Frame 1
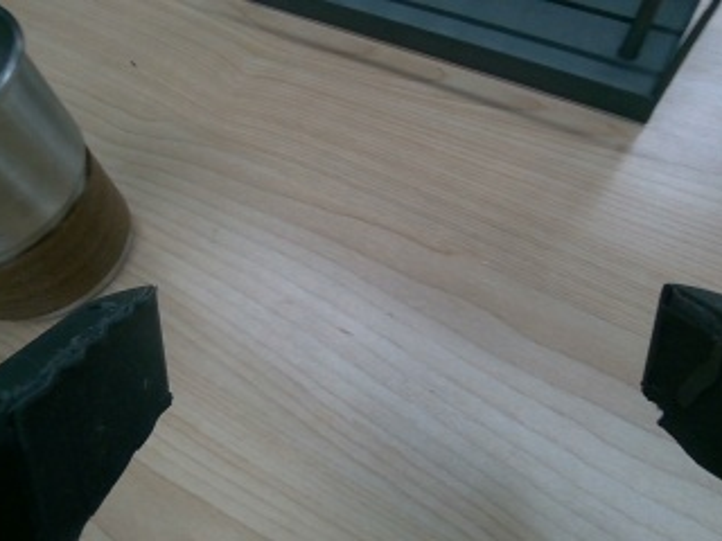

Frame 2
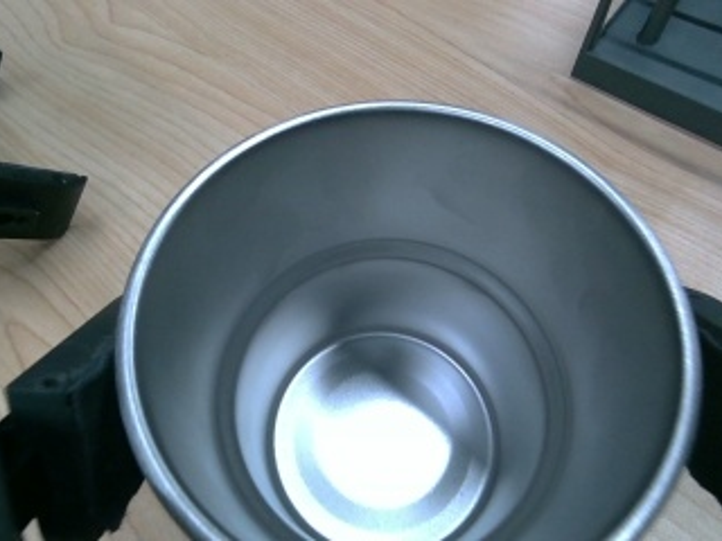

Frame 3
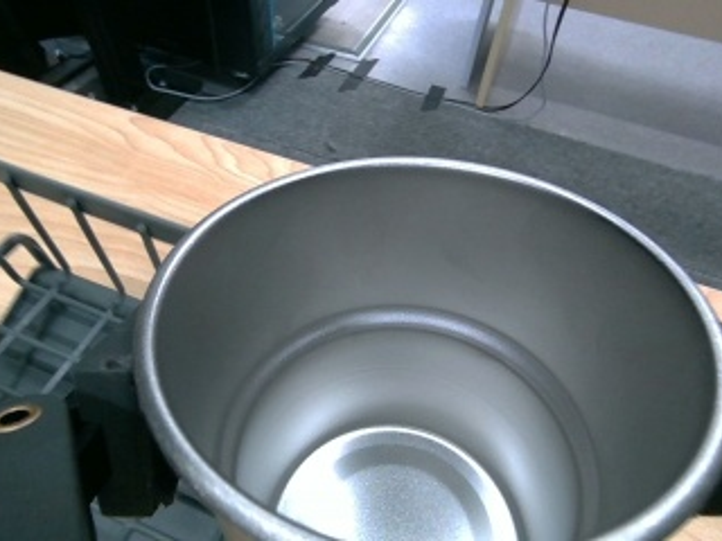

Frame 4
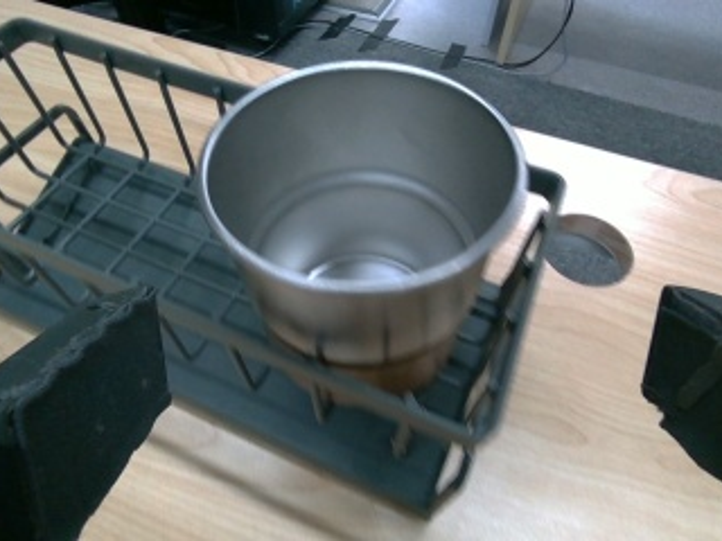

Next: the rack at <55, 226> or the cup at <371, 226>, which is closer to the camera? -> cup
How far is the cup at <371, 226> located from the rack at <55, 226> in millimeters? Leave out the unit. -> 161
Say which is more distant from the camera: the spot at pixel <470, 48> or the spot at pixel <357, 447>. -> spot at pixel <470, 48>
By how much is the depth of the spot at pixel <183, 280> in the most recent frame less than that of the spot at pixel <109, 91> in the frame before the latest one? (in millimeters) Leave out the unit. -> 1207
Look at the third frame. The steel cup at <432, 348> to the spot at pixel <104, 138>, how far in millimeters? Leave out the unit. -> 316
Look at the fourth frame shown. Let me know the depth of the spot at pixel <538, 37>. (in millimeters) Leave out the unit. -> 1599
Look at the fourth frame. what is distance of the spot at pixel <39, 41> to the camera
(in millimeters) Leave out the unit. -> 210
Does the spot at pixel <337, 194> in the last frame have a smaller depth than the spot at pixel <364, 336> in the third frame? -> No.
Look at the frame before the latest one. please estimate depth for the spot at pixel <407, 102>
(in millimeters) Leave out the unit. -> 1518
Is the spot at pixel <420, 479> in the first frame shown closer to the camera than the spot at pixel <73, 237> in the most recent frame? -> Yes.
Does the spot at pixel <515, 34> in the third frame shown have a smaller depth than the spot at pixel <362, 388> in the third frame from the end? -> No.
